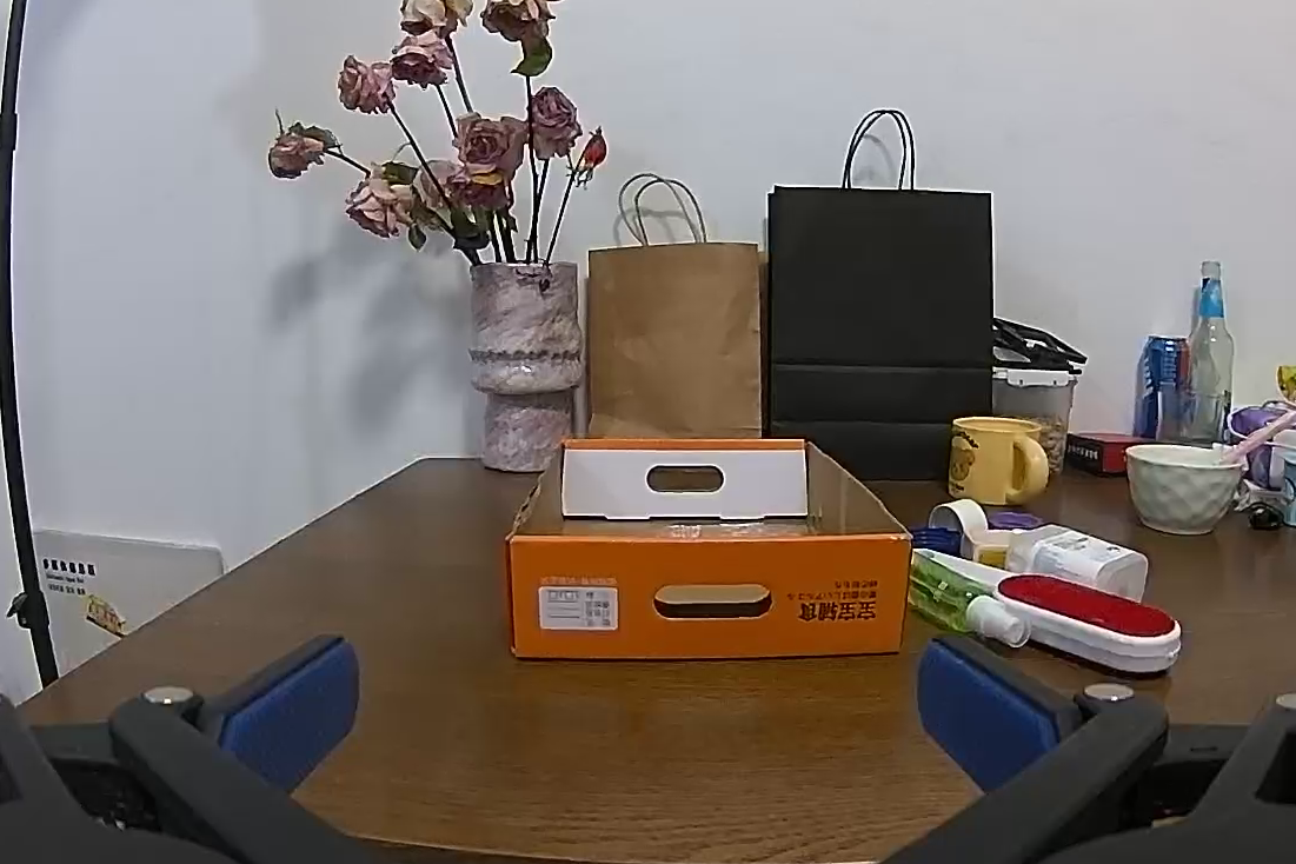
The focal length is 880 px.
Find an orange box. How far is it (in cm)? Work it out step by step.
Pixel: (693, 583)
Endpoints: (505, 549), (910, 549)
Apparent size = 910 − 505 = 405 px
Real size ≈ 22.2 cm
Distance = focal length × real size / apparent size = 880 × 22.2 / 405 = 48.2 cm
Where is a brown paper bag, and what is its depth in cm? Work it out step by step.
Pixel: (675, 317)
Endpoints: (587, 307), (761, 306)
Apparent size = √((761 − 587)² + (307 − 306)²) = 174 px
Real size ≈ 20.8 cm
Distance = focal length × real size / apparent size = 880 × 20.8 / 174 = 105.2 cm
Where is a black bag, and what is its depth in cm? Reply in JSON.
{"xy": [877, 274], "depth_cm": 94.2}
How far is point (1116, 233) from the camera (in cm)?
100.8
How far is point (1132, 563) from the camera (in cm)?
51.0
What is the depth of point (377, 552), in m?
0.69
